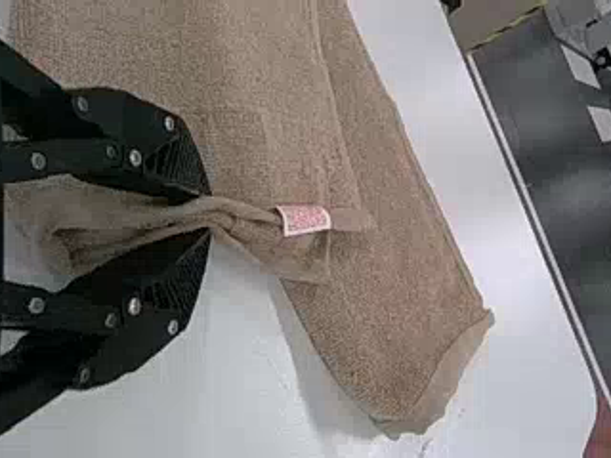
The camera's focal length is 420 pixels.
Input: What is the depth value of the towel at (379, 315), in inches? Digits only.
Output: 10.5
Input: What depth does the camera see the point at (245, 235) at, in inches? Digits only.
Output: 8.8
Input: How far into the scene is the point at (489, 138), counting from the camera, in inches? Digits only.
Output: 18.9
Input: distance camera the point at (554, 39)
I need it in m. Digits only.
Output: 5.429
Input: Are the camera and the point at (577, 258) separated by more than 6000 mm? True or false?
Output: False
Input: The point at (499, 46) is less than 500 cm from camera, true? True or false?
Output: True
